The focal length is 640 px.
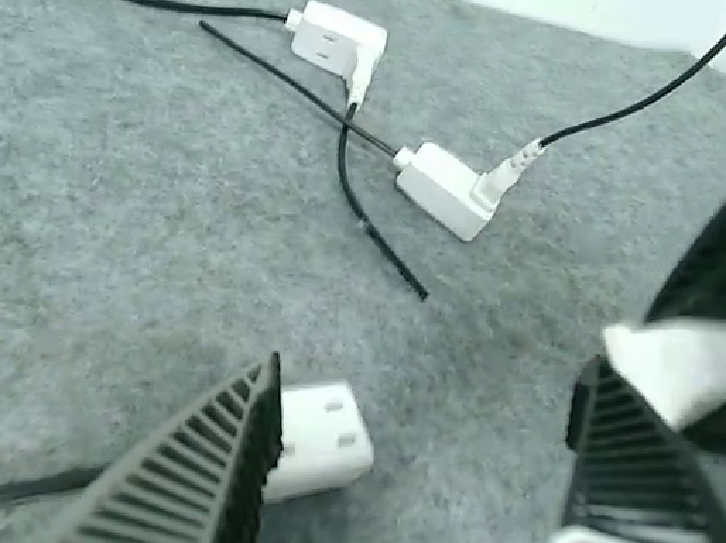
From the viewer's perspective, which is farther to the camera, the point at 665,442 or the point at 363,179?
the point at 363,179

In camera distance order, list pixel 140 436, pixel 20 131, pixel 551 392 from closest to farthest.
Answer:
pixel 140 436, pixel 20 131, pixel 551 392

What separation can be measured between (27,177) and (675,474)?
0.750ft

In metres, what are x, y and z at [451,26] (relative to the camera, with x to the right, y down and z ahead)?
(0.066, -0.184, 0.476)

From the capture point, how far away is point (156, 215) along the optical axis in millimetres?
247

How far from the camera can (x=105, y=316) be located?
0.21 m

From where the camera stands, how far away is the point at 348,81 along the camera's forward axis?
35.6cm

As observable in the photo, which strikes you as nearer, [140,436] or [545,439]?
[140,436]

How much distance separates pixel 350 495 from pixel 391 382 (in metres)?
0.05

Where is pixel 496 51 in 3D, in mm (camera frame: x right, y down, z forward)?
(100, -166, 481)

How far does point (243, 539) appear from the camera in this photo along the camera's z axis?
0.09 meters

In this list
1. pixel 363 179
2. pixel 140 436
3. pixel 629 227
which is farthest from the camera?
pixel 629 227

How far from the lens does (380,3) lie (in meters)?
0.45

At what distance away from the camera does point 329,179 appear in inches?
12.01

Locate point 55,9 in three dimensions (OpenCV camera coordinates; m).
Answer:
(-0.147, -0.125, 0.300)

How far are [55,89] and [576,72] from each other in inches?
15.97

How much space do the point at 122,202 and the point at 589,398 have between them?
193 mm

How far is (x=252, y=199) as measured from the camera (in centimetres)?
27.5

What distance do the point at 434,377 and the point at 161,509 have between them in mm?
182

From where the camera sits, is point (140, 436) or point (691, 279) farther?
point (140, 436)

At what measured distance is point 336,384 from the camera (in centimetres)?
21.2

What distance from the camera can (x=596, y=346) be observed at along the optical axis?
1.022 ft

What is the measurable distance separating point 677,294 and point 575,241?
0.25 meters
